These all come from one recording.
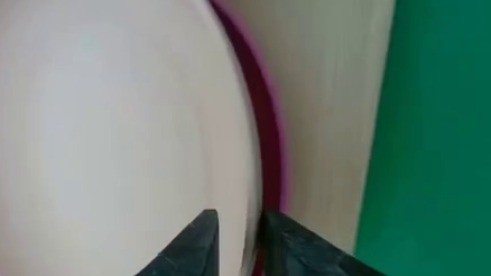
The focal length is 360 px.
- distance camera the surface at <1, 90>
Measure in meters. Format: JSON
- {"value_m": 0.182}
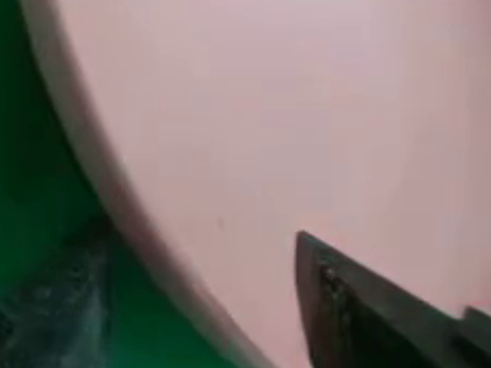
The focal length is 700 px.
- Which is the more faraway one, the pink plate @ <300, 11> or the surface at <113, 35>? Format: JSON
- {"value": "pink plate @ <300, 11>"}
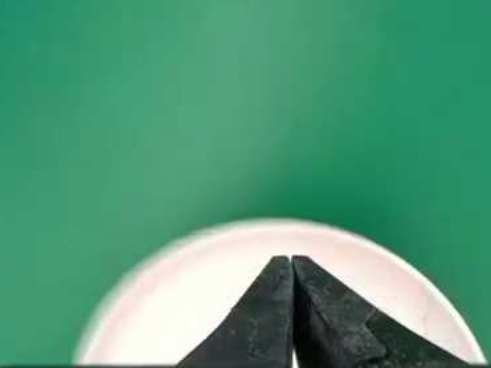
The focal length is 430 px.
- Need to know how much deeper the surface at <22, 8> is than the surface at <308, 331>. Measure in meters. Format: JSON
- {"value_m": 0.158}
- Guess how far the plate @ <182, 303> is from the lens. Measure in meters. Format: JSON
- {"value_m": 0.232}
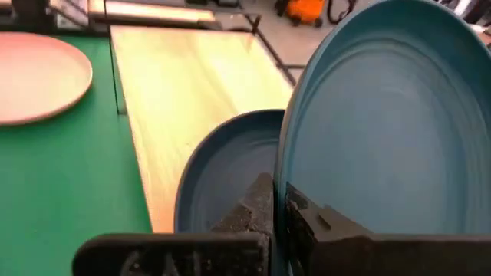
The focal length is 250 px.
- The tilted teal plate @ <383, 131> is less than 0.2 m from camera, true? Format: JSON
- {"value": true}
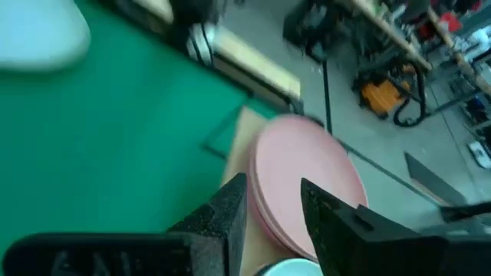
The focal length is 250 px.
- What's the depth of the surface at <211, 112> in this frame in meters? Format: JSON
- {"value_m": 0.497}
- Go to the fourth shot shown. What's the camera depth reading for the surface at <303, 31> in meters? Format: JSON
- {"value_m": 2.659}
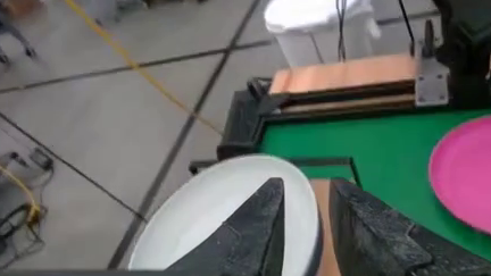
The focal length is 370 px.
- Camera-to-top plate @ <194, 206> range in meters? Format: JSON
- {"value_m": 0.377}
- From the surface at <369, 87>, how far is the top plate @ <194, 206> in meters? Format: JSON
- {"value_m": 0.414}
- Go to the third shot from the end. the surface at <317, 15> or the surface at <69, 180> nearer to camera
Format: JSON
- {"value": "surface at <69, 180>"}
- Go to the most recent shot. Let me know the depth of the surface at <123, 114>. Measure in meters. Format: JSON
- {"value_m": 2.674}
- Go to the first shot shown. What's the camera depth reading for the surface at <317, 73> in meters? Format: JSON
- {"value_m": 0.161}
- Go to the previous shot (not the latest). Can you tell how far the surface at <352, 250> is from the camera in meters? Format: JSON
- {"value_m": 0.062}
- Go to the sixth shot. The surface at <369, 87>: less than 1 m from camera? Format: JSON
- {"value": true}
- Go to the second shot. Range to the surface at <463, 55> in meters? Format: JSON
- {"value_m": 0.213}
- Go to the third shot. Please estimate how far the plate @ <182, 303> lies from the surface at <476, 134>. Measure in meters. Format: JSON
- {"value_m": 0.180}
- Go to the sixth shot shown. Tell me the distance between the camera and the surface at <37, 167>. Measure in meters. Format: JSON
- {"value_m": 2.637}
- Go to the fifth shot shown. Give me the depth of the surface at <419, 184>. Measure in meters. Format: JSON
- {"value_m": 2.645}
